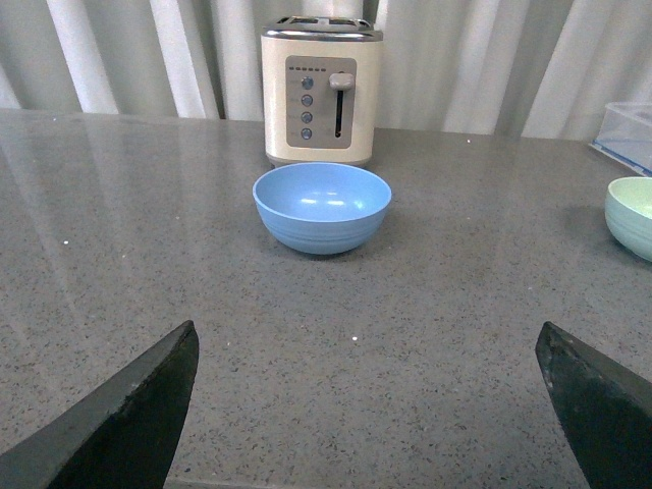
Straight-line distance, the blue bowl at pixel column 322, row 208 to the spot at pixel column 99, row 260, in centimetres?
~22.9 cm
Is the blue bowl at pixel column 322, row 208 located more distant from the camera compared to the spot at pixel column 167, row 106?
No
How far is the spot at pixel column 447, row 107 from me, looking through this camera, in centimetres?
~76.4 cm
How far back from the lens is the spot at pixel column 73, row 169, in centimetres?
~56.3 cm
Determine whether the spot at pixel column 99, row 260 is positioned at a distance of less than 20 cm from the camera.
No
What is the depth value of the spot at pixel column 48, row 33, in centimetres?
~74.9 cm
